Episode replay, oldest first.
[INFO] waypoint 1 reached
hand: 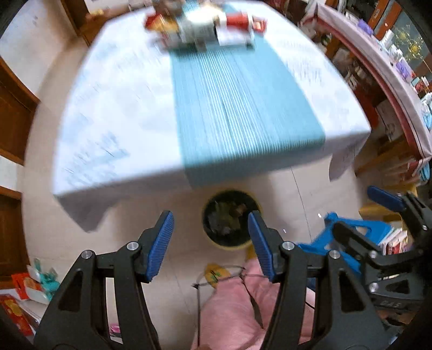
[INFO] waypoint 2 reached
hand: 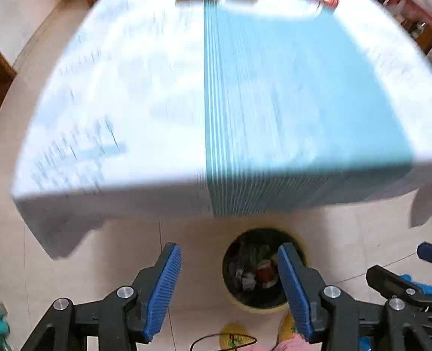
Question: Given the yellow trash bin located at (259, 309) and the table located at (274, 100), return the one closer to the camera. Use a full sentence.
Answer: Out of the yellow trash bin located at (259, 309) and the table located at (274, 100), closest to the camera is the table.

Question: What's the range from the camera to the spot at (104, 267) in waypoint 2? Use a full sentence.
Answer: The depth at the spot at (104, 267) in waypoint 2 is 77.3 cm.

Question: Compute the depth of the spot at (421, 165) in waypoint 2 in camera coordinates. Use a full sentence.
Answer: The photo places the spot at (421, 165) in waypoint 2 at a depth of 19.7 cm.

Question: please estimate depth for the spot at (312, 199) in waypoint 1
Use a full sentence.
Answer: Relative to the camera, the spot at (312, 199) in waypoint 1 sits at a depth of 84.5 cm.

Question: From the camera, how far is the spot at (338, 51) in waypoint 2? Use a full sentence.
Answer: The camera sees the spot at (338, 51) in waypoint 2 at a depth of 24.5 cm.

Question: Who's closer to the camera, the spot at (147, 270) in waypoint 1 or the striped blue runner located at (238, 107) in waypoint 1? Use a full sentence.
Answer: Of the spot at (147, 270) in waypoint 1 and the striped blue runner located at (238, 107) in waypoint 1, the shallower in depth is the spot at (147, 270) in waypoint 1.

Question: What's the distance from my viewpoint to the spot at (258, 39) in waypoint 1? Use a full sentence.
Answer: Along the camera's viewing axis, the spot at (258, 39) in waypoint 1 is 29.3 cm out.

